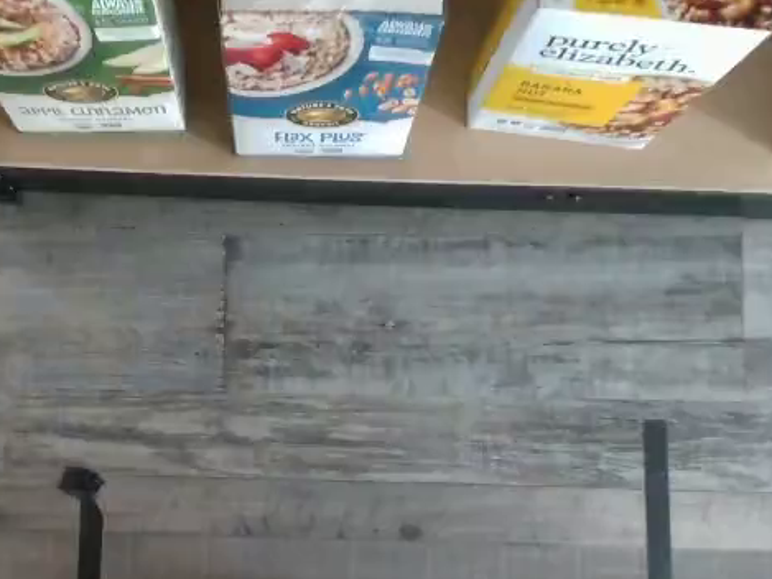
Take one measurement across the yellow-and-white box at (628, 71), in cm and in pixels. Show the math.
Real size ≈ 16.7 cm
Opposite edges: (474, 71), (728, 71)
Apparent size = 728 − 474 = 254 px
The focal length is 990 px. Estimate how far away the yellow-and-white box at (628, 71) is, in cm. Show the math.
Depth = focal length × real size / apparent size = 990 × 16.7 / 254 = 65.1 cm
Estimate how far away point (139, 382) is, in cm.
82.1
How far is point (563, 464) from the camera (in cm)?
80.6
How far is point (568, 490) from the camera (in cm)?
80.4
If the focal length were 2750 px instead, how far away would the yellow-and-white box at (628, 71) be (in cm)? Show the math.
Depth = focal length × real size / apparent size = 2750 × 16.7 / 254 = 180.8 cm
